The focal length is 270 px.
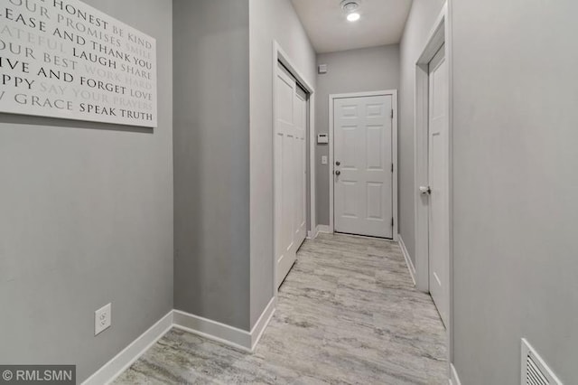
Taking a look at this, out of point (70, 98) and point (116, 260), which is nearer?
point (70, 98)

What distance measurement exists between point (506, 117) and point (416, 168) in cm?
154

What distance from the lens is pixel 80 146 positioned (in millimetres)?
1295

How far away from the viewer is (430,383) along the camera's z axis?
55.5 inches

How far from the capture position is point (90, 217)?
53.2 inches

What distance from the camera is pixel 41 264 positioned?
1162mm

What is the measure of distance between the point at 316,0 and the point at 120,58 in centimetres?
203

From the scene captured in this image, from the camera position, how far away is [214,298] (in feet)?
5.80

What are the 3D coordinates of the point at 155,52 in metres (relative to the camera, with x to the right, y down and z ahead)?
(-0.83, -0.87, 1.66)

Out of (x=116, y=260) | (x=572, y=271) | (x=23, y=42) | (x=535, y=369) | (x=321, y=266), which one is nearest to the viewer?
(x=572, y=271)

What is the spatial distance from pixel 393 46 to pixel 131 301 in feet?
13.5

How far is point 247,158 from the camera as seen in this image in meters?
1.64

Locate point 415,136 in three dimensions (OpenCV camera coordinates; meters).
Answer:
(1.12, -0.50, 2.35)

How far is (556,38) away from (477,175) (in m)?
0.57

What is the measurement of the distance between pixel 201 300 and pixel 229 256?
0.40m

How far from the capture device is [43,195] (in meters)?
1.16

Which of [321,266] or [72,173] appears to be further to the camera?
[321,266]

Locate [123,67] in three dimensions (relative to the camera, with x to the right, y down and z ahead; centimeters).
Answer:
(-90, -68, 144)

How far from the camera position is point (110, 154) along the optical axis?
1.44 metres

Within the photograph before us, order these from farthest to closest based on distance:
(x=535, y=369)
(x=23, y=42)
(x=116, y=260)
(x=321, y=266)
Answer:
(x=321, y=266), (x=116, y=260), (x=23, y=42), (x=535, y=369)

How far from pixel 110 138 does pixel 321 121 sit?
10.00 ft

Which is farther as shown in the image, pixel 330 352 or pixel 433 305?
pixel 433 305

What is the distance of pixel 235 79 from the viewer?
64.5 inches
